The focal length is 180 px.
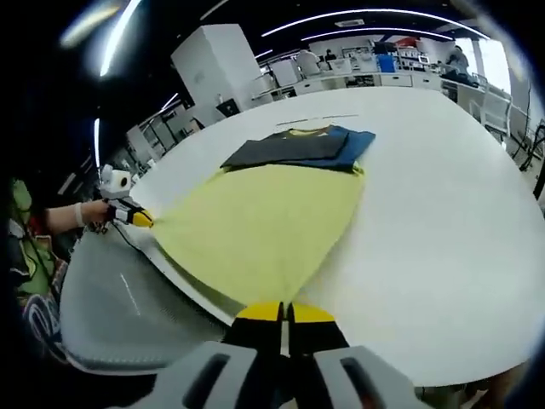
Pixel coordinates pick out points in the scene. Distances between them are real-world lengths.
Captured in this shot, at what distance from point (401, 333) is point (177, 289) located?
28.2cm

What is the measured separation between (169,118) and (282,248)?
6547 millimetres

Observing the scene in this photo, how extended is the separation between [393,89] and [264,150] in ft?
2.705

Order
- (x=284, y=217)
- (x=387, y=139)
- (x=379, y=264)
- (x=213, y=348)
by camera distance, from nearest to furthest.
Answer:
(x=213, y=348) → (x=379, y=264) → (x=284, y=217) → (x=387, y=139)

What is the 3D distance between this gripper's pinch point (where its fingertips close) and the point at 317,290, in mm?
39

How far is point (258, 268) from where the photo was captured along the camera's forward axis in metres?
0.174

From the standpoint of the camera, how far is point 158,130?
14.714ft

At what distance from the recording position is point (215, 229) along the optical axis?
0.807ft

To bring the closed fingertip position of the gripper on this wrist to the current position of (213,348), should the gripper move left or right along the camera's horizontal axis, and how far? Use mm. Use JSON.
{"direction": "left", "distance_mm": 39}

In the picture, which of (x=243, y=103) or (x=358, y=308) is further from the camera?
(x=243, y=103)

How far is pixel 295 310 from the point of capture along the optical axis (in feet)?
0.327

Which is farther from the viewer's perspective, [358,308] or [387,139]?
[387,139]

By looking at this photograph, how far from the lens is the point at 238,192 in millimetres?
300

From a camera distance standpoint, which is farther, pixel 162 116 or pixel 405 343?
pixel 162 116

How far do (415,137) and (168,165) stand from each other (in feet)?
3.937

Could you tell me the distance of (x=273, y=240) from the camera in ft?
0.639

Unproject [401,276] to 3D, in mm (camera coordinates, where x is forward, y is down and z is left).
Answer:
(133, 55, -111)

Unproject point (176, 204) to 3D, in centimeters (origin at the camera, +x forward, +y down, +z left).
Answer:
(38.0, -2.9, 25.5)

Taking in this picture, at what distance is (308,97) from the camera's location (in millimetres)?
845

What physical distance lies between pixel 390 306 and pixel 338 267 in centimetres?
6.5

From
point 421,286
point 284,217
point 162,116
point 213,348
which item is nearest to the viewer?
point 213,348

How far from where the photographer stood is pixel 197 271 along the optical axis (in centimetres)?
20.0

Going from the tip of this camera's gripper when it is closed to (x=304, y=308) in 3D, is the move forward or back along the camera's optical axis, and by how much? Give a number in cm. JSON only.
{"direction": "back", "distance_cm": 2.7}

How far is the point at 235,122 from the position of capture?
3.295ft

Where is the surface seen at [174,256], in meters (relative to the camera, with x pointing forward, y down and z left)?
(0.235, 0.061, 0.165)

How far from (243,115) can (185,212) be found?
3.414ft

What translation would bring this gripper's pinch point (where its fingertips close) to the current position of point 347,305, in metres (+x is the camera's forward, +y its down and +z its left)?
(0.010, 0.023, -0.046)
